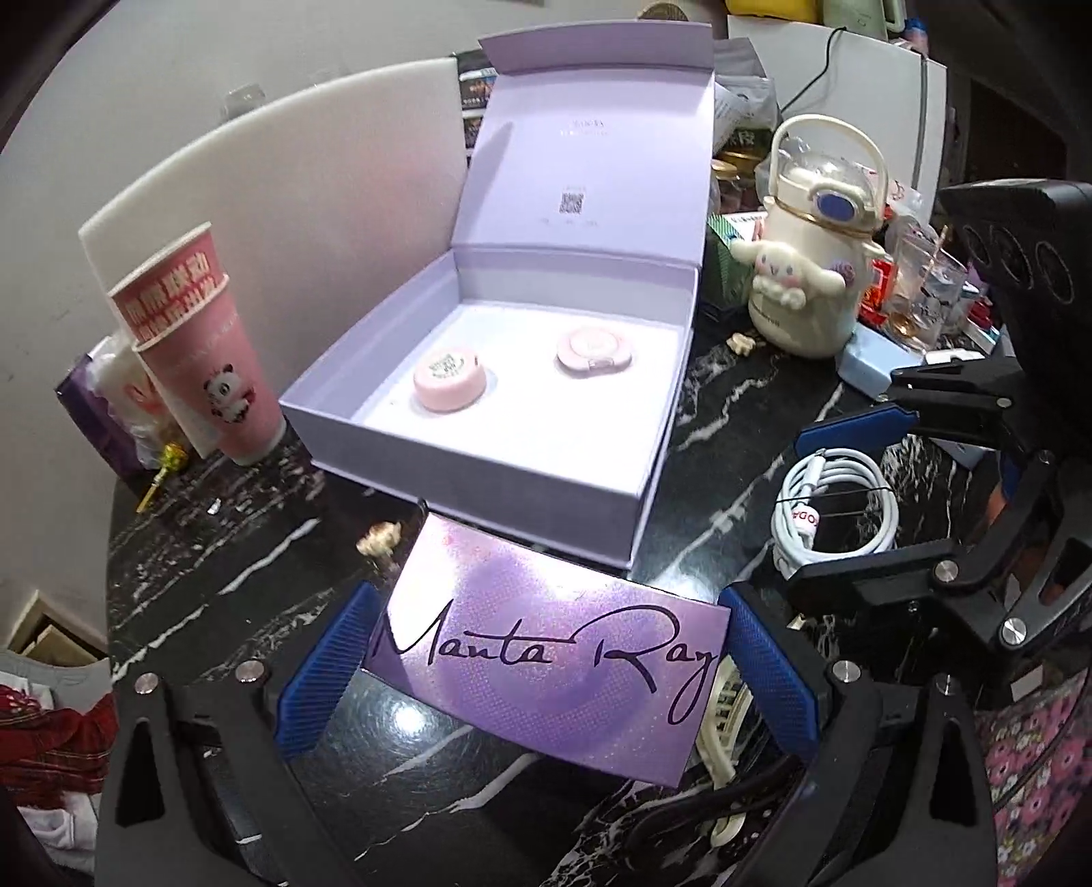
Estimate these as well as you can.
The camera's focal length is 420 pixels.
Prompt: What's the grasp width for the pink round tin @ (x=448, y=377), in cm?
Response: 4.9 cm

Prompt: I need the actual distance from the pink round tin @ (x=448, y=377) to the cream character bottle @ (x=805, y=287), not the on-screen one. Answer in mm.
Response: 255 mm

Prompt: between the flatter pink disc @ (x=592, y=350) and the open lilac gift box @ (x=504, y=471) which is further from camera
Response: the flatter pink disc

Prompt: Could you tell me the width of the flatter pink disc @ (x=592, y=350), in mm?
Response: 55 mm

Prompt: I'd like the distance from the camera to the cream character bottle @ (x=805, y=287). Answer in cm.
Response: 23.0 cm

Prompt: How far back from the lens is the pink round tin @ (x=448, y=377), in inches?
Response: 10.6 in

